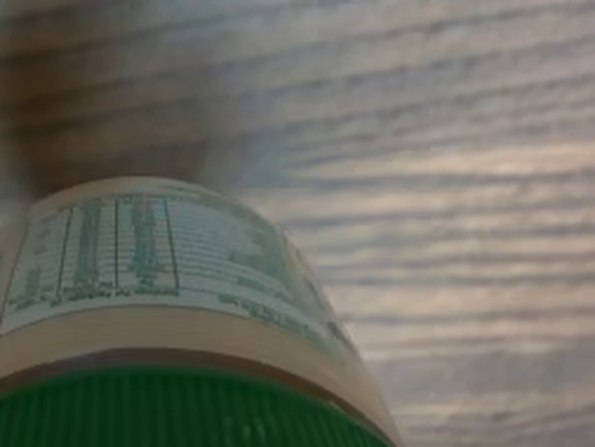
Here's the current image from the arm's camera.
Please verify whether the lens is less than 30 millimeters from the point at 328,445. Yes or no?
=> No.
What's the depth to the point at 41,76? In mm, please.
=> Its depth is about 157 millimeters.
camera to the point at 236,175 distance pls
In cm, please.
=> It's about 17.6 centimeters away.
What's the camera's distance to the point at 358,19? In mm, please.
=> The camera is 172 millimeters from the point at 358,19.
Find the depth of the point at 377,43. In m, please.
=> 0.175 meters, roughly.
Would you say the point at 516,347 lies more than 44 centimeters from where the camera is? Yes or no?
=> No.
